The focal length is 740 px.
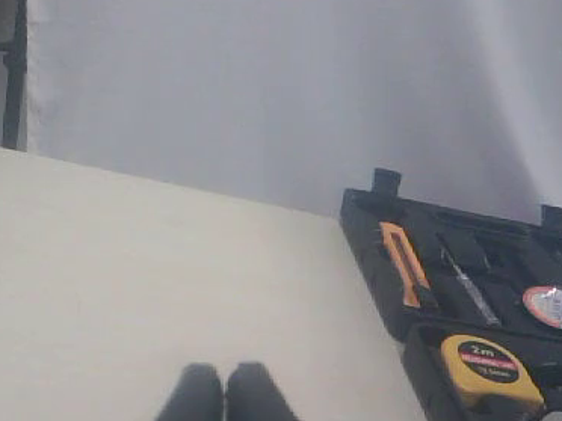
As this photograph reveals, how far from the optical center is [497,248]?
62.5 cm

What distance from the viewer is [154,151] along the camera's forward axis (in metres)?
0.712

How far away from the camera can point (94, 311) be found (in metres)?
0.442

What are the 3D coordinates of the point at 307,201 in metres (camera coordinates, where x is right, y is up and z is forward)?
(0.025, 0.009, 0.725)

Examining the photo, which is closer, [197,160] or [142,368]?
[142,368]

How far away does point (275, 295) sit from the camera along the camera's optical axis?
1.693ft

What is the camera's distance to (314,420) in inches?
16.32

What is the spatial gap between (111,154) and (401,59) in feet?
0.933

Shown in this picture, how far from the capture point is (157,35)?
0.664 metres

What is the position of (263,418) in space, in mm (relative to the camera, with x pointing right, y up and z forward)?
(-2, -26, 93)

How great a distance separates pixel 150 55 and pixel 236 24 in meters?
0.083

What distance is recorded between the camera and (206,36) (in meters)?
0.664

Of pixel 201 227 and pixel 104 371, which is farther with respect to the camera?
pixel 201 227

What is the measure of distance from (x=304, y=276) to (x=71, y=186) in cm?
19.5

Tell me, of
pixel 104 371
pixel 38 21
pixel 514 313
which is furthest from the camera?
pixel 38 21

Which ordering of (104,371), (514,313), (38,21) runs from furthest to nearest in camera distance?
(38,21)
(514,313)
(104,371)

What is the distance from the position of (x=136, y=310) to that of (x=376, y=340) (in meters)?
0.161

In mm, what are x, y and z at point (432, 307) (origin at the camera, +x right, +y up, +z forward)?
(101, -65, 504)

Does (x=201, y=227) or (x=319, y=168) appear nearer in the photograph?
(x=201, y=227)

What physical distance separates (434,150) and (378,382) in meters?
0.302

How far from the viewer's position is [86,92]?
0.689 m

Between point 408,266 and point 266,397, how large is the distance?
453 mm

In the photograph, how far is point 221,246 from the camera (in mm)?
553
